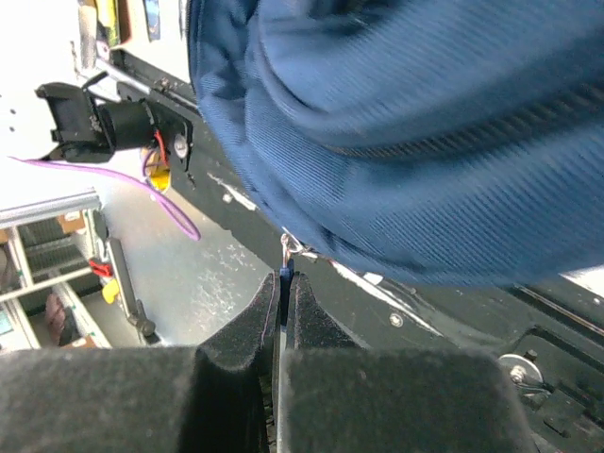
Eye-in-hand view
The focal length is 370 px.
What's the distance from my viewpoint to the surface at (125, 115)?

About 46.9 cm from the camera.

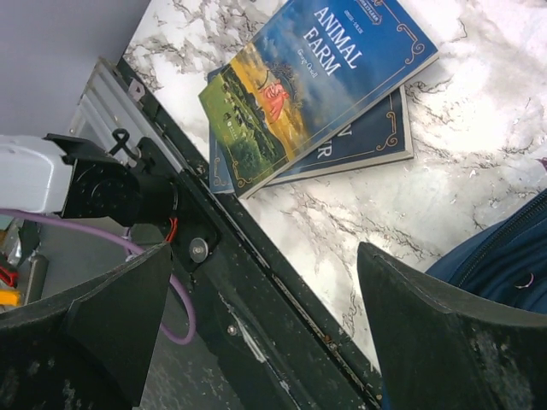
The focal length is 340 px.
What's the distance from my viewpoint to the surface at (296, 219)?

About 34.3 cm from the camera.

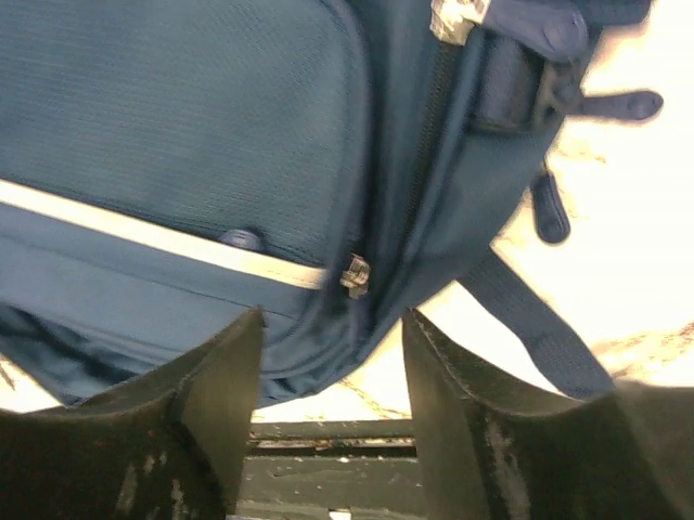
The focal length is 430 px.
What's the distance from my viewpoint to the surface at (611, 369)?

About 19.2 cm from the camera.

